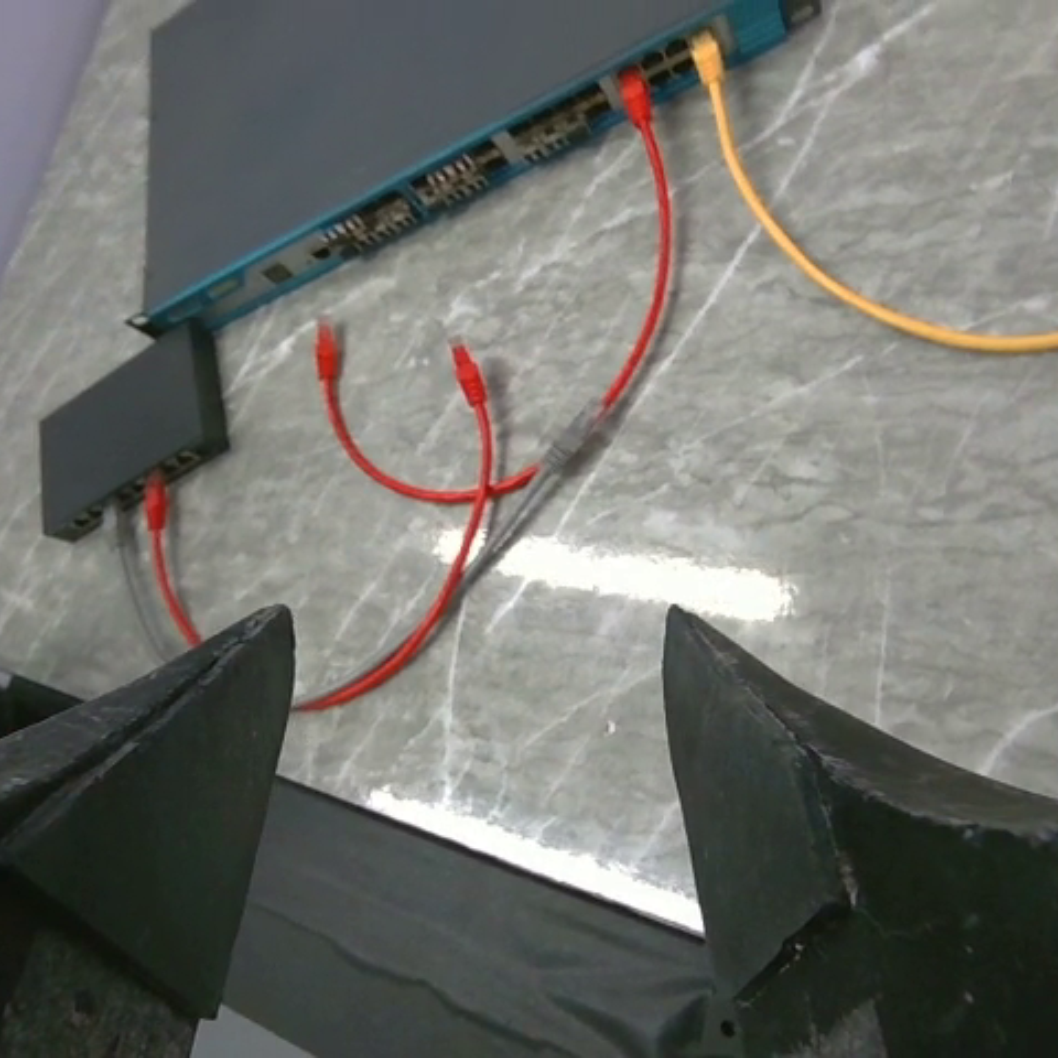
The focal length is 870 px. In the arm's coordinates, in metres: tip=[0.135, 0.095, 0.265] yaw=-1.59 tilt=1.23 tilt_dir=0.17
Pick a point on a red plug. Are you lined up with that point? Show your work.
Red plug: pixel (631, 82)
Where the gripper would land if lowered straight down: (789, 733)
Offset right in the image ≈ -0.045 m
Offset up in the image ≈ 0.345 m
Image right, in the arm's axes = (cos(yaw), sin(yaw)) = (cos(-1.59), sin(-1.59)) = (-0.019, -1.000)
Image up, in the arm's axes = (-sin(yaw), cos(yaw)) = (1.000, -0.019)
Move = offset right × image right + offset up × image up = -0.045 × (-0.019, -1.000) + 0.345 × (1.000, -0.019) = (0.346, 0.038) m
Target = tip + move = (0.135, 0.095) + (0.346, 0.038) = (0.481, 0.133) m
Distance to move = √(0.346² + 0.038²) = 0.348 m
Lined up (within 0.02 m)? 0.348 ≥ 0.02, so no
